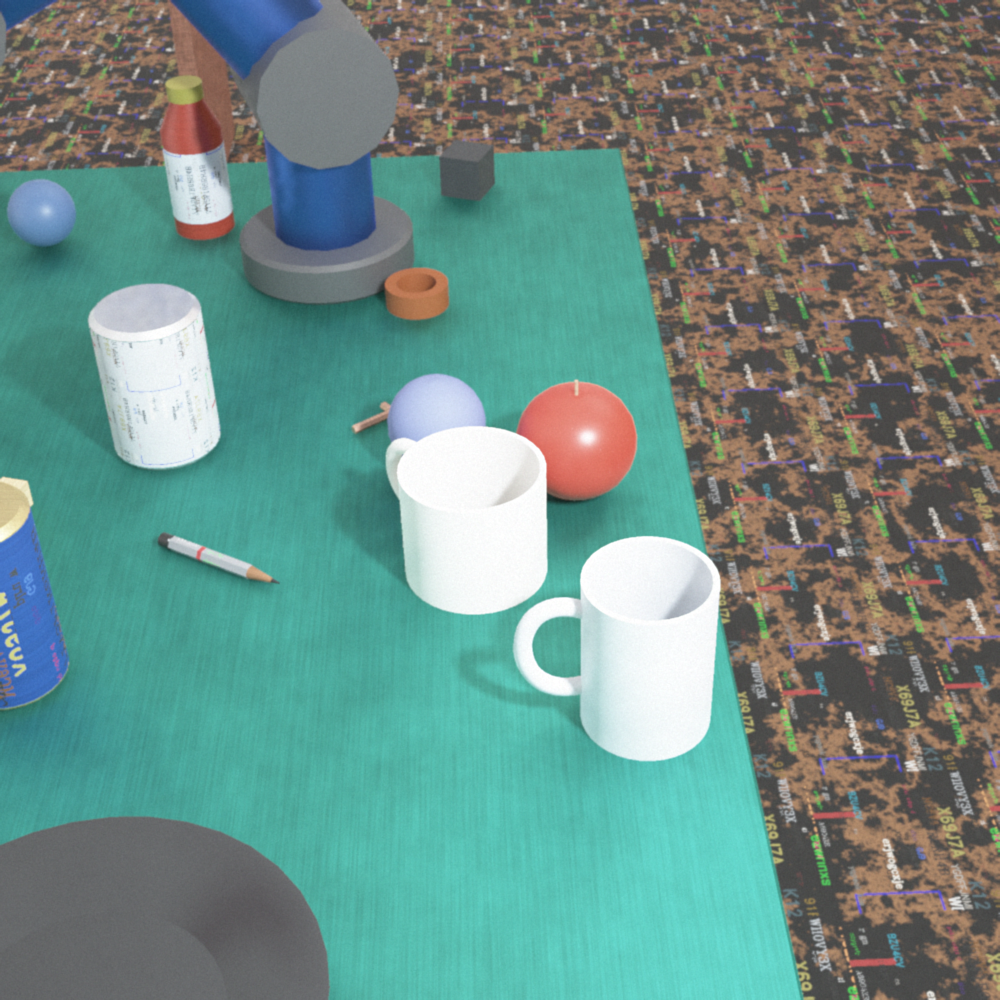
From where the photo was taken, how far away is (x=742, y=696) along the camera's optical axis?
2.123 m

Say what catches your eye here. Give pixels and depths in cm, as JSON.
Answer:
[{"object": "bottle", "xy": [195, 162], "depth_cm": 133.0}]

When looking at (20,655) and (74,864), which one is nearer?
(74,864)

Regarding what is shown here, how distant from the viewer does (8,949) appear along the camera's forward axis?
76.6cm

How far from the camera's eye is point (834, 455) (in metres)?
2.566

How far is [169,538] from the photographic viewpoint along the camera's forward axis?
101.6 cm

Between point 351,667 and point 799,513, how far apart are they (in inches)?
63.63

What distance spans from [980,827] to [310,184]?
1199 millimetres

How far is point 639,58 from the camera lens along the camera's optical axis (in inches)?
156.53

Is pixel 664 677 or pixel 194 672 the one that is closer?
pixel 664 677

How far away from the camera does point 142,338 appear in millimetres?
1028

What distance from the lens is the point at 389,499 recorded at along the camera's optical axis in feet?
3.475

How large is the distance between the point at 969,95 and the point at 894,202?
0.623m

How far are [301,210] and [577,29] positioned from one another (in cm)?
308.9

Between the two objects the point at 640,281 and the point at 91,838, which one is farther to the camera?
the point at 640,281

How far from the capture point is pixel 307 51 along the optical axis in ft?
3.794

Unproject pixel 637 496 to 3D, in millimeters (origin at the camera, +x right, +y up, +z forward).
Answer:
(92, 2, 1054)

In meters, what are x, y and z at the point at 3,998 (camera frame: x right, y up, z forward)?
(-0.234, -0.235, 0.743)
